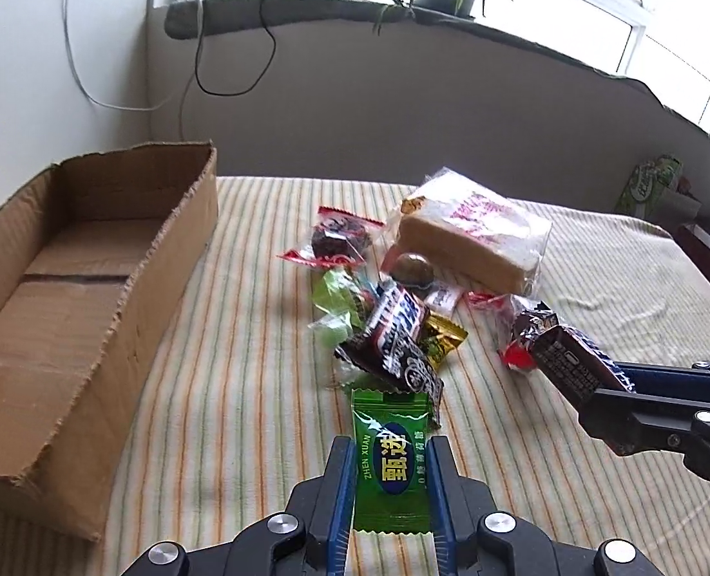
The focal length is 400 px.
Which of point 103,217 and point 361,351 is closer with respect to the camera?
point 361,351

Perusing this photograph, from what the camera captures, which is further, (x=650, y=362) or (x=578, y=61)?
(x=578, y=61)

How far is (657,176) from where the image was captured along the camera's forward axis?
73.0 centimetres

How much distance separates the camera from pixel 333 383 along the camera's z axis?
0.655 ft

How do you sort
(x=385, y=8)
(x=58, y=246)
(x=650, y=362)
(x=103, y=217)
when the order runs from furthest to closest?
(x=385, y=8)
(x=103, y=217)
(x=58, y=246)
(x=650, y=362)

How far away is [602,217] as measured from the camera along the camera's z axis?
419 mm

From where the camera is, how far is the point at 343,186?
14.75 inches

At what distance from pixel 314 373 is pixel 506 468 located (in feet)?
0.363

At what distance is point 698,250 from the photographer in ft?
2.144

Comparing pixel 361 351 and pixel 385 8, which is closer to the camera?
pixel 361 351

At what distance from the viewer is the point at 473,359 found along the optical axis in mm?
225

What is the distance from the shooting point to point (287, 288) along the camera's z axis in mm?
255

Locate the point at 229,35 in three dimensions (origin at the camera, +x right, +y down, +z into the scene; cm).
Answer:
(-22.9, -45.7, 57.7)

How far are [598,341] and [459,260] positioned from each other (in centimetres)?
12.2

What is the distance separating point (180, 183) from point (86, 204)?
0.320ft

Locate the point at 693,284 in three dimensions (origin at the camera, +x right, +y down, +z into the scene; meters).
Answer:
(0.404, -0.023, 0.350)

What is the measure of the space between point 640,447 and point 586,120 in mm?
866

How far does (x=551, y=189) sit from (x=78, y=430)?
95.9cm

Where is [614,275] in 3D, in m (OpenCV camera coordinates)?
(0.254, -0.020, 0.332)

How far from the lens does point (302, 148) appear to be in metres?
0.732

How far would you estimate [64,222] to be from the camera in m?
0.285

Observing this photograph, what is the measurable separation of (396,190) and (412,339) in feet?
0.710

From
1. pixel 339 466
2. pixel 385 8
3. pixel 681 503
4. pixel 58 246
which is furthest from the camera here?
pixel 385 8
